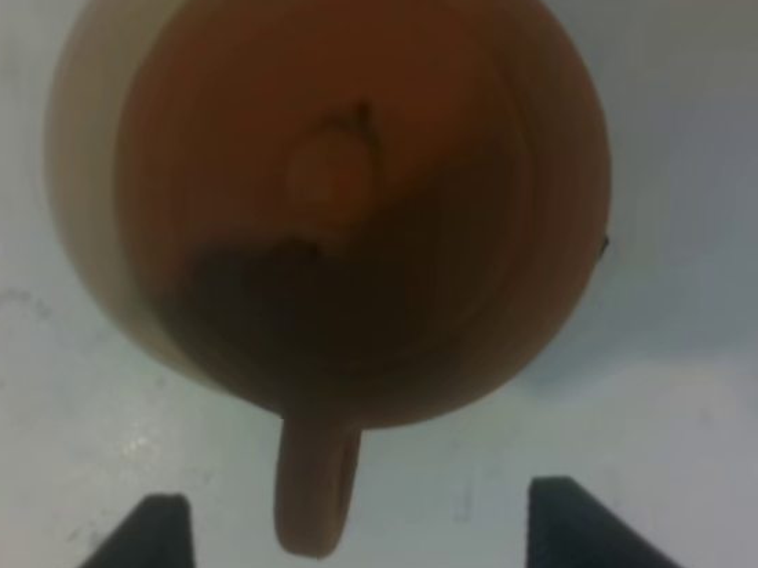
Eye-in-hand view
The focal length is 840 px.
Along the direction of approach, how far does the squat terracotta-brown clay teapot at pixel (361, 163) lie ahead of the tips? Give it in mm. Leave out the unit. 23
